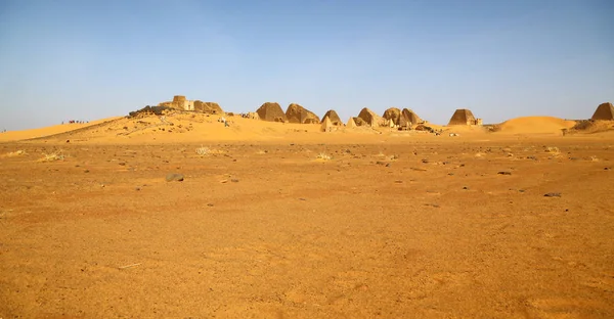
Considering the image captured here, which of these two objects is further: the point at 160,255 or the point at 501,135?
the point at 501,135

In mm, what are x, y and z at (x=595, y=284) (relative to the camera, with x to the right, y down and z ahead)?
(2250, 979, 3020)

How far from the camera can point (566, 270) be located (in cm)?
332

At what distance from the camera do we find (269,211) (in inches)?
229

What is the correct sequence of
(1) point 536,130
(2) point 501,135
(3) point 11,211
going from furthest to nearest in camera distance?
(1) point 536,130 > (2) point 501,135 > (3) point 11,211

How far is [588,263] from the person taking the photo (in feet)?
11.4

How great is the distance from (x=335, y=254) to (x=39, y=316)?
245 cm

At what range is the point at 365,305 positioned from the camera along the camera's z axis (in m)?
2.79

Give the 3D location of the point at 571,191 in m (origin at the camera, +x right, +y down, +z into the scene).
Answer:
(4.77, 0.58, 6.97)

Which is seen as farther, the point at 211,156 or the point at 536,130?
the point at 536,130

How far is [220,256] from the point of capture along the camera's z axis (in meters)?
3.81

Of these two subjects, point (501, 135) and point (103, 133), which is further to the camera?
point (501, 135)

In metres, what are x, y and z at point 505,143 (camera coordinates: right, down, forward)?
(14.03, -1.12, 27.39)

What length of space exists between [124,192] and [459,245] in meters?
5.94

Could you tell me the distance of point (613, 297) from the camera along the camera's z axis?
9.23 feet

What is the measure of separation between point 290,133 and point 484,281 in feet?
128

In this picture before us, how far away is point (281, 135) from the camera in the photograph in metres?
40.0

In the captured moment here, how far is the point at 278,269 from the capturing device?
3.47 metres

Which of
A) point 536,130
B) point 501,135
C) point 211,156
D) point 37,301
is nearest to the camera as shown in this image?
point 37,301

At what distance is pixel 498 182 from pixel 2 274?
334 inches

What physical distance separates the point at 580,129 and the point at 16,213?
5191 cm

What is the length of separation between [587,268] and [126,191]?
7097 mm

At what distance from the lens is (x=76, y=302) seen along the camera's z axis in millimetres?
2814
